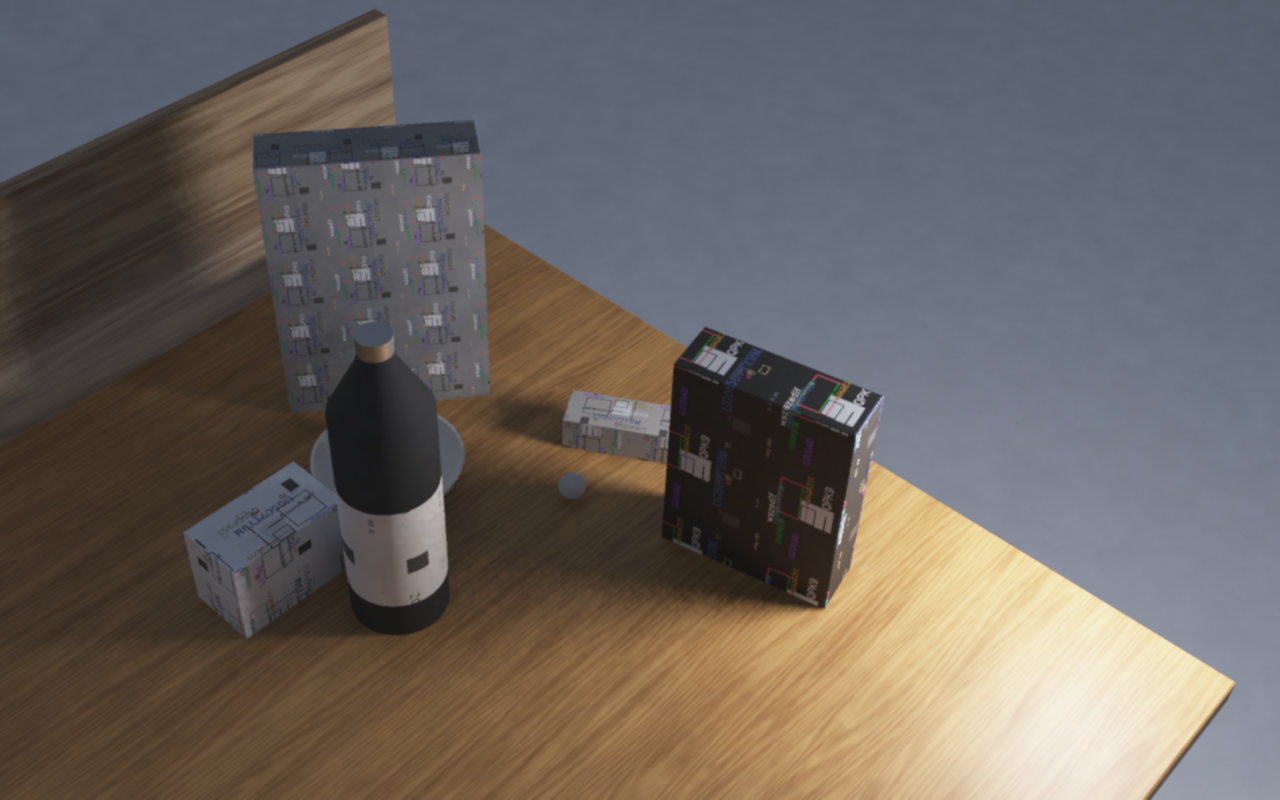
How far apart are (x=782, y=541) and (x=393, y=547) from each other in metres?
0.342

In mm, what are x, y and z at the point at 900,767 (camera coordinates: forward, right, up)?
(1309, 215, -303)

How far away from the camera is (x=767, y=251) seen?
9.595 ft

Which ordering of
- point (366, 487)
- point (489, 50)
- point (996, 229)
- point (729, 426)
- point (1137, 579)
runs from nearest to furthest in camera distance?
point (366, 487)
point (729, 426)
point (1137, 579)
point (996, 229)
point (489, 50)

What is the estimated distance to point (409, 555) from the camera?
132.2 cm

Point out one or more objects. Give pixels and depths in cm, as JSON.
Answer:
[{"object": "ball", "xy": [572, 486], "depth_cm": 149.7}]

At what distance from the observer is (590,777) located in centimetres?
129.1

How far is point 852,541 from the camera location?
1.426 meters

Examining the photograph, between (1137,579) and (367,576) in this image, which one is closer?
(367,576)

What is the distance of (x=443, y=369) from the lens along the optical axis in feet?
5.183

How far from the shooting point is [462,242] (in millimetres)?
1476

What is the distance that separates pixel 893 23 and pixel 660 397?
2.168 meters

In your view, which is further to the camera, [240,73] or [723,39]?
[723,39]

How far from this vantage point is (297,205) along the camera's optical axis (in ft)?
4.645

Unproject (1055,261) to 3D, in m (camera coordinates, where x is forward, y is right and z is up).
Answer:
(2.935, 0.769, 0.256)

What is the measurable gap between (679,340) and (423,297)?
4.106 ft

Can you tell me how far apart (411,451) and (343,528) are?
0.123 metres

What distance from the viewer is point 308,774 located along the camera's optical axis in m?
1.283
